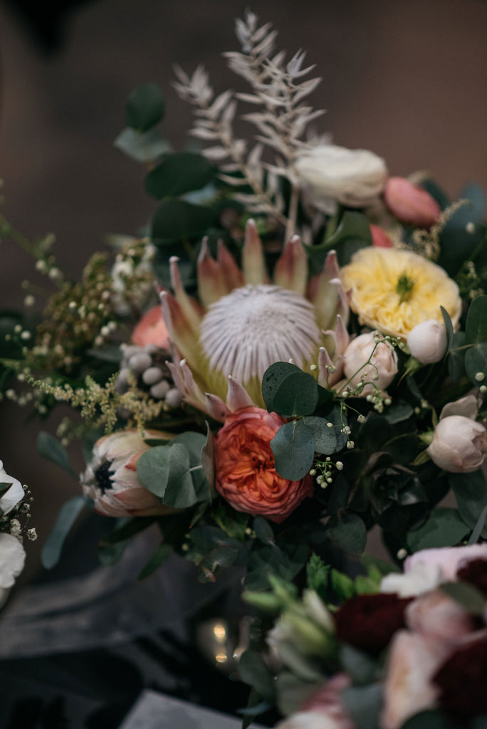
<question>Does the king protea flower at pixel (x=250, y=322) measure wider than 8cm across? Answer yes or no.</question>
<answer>Yes</answer>
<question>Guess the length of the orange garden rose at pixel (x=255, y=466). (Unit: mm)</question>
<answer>76mm</answer>
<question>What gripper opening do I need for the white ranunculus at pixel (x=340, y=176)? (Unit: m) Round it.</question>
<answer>0.07m</answer>
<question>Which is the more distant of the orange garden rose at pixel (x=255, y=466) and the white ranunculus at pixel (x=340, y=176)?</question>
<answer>The white ranunculus</answer>
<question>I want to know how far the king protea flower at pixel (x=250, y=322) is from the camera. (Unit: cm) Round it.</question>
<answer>64cm</answer>
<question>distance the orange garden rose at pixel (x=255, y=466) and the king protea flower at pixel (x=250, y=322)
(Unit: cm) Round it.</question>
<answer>10cm</answer>
